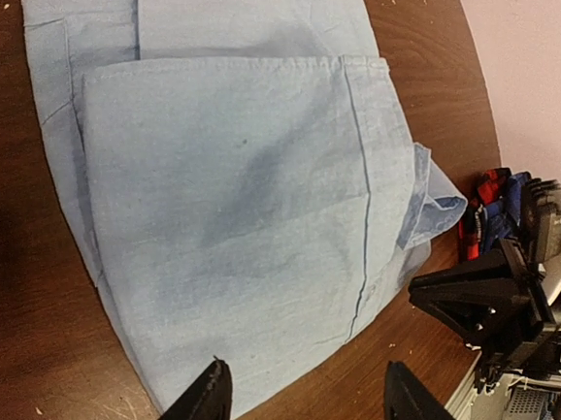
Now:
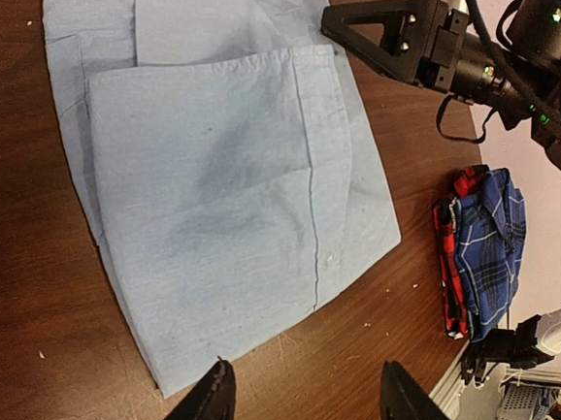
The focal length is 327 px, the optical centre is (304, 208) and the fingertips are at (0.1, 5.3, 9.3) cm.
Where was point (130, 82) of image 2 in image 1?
[140, 80]
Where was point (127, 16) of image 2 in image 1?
out of view
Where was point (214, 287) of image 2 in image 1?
[243, 335]
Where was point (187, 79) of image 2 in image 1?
[217, 75]
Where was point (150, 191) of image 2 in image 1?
[166, 222]
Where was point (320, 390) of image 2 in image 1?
[344, 417]
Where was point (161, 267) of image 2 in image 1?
[179, 317]
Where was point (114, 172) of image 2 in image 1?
[117, 198]
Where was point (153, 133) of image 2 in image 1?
[171, 147]
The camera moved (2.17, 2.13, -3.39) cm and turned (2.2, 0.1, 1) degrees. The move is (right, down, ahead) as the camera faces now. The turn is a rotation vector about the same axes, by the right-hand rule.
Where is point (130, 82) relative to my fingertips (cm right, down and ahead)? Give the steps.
Match in image 1: (140, 80)
Lens distortion: too large to triangulate
Depth ≈ 15.9 cm
Right of the camera ≈ -9.9 cm
Down from the camera ≈ -7.2 cm
Offset = (right, down, depth) − fingertips = (-9.9, -7.2, 15.9) − (0.1, 5.3, 9.3) = (-10.0, -12.5, 6.6) cm
Between the fingers? no
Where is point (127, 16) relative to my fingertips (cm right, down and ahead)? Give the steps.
Match in image 1: out of view, so can't triangulate
Depth ≈ 16.4 cm
Right of the camera ≈ -11.3 cm
Down from the camera ≈ -12.3 cm
Offset = (right, down, depth) − fingertips = (-11.3, -12.3, 16.4) − (0.1, 5.3, 9.3) = (-11.4, -17.6, 7.1) cm
Between the fingers? no
